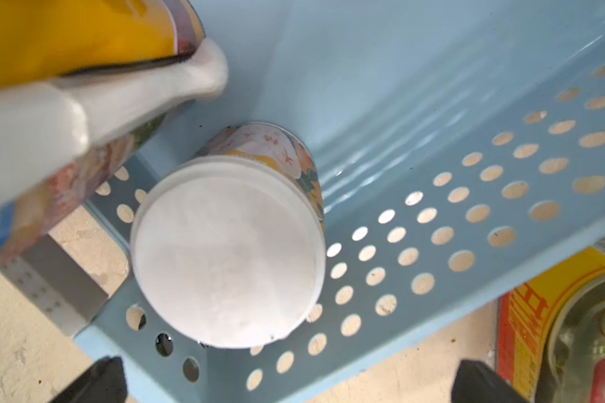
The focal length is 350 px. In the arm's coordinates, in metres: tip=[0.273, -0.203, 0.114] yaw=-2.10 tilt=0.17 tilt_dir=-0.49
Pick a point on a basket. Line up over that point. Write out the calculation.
Basket: pixel (513, 179)
Where the gripper would land: (295, 317)
Gap right in the image ~ 0.084 m
Gap up in the image ~ 0.036 m
Image right, in the arm's axes = (cos(yaw), sin(yaw)) = (cos(-2.10), sin(-2.10)) = (-0.505, -0.863)
Image up, in the arm's axes = (-sin(yaw), cos(yaw)) = (0.863, -0.505)
Move = gap right * image right + gap up * image up = 0.084 * (-0.505, -0.863) + 0.036 * (0.863, -0.505) = (-0.011, -0.091) m
Target = tip + move = (0.273, -0.203) + (-0.011, -0.091) = (0.262, -0.294) m
Distance to move = sqrt((-0.011)**2 + (-0.091)**2) = 0.092 m
Lined up before the move (within 0.02 m)? 0.092 >= 0.02, so no
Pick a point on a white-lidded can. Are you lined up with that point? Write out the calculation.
White-lidded can: pixel (227, 255)
Where the gripper would land: (295, 317)
Gap right in the image ~ -0.021 m
Gap up in the image ~ 0.022 m
Image right, in the arm's axes = (cos(yaw), sin(yaw)) = (cos(-2.10), sin(-2.10)) = (-0.505, -0.863)
Image up, in the arm's axes = (-sin(yaw), cos(yaw)) = (0.863, -0.505)
Move = gap right * image right + gap up * image up = -0.021 * (-0.505, -0.863) + 0.022 * (0.863, -0.505) = (0.030, 0.007) m
Target = tip + move = (0.273, -0.203) + (0.030, 0.007) = (0.303, -0.196) m
Distance to move = sqrt(0.030**2 + 0.007**2) = 0.031 m
Lined up (within 0.02 m)? 0.031 >= 0.02, so no
